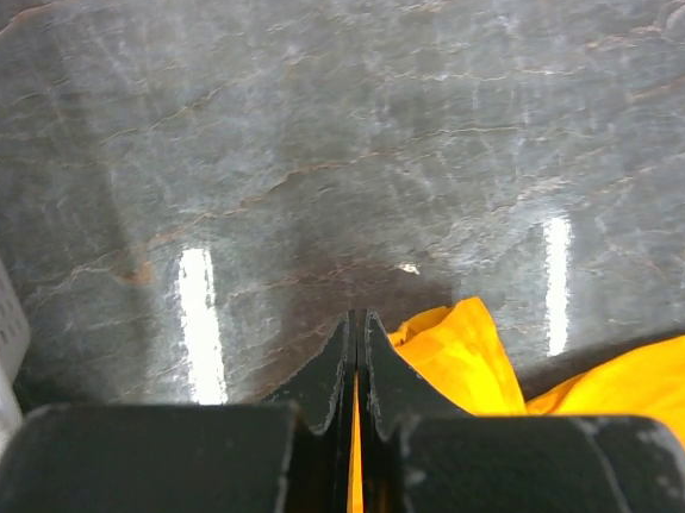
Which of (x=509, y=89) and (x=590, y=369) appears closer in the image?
(x=509, y=89)

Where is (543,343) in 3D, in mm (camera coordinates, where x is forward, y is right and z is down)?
(307, 136, 59)

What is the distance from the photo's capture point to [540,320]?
305mm

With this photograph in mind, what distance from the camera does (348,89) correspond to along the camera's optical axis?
0.265 m

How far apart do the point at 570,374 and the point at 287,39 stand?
28.0cm

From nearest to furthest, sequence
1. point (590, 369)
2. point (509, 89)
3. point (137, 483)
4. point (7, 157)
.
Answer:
1. point (137, 483)
2. point (7, 157)
3. point (509, 89)
4. point (590, 369)

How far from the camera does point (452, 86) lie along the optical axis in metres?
0.274

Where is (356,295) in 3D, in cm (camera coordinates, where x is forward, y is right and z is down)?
(28.3, 0.9, 2.4)

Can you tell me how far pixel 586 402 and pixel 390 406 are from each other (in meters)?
0.282

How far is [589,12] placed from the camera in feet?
0.919

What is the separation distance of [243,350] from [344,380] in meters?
0.197

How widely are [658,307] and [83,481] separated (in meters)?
0.375

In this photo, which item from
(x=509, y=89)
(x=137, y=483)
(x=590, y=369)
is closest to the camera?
(x=137, y=483)

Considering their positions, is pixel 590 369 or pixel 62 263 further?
pixel 590 369

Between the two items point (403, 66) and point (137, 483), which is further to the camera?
point (403, 66)

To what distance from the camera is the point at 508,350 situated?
0.997ft

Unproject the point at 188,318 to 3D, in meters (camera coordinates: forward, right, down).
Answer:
(0.270, -0.088, 0.035)

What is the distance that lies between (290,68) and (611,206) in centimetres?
22.3

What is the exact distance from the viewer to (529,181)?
0.290 metres

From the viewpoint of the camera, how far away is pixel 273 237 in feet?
0.888

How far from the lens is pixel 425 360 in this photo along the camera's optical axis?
279 millimetres

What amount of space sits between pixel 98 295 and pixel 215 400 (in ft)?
0.290

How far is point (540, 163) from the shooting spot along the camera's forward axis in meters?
0.289
